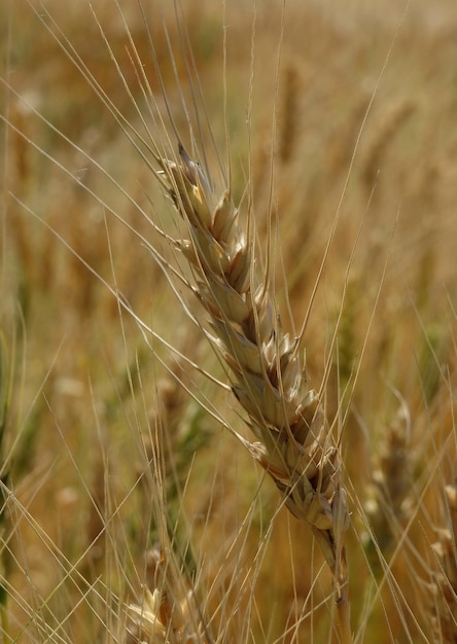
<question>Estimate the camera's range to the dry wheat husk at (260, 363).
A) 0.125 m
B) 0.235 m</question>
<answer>B</answer>
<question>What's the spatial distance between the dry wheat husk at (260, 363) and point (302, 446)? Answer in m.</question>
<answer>0.020 m</answer>
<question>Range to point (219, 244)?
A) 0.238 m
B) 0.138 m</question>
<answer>A</answer>
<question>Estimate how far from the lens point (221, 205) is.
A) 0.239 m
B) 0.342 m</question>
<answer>A</answer>
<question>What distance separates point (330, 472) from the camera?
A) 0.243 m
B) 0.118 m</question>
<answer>A</answer>
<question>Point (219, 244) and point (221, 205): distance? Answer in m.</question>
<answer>0.008 m</answer>
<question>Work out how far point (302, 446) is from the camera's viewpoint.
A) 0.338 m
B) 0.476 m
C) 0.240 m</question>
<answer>C</answer>
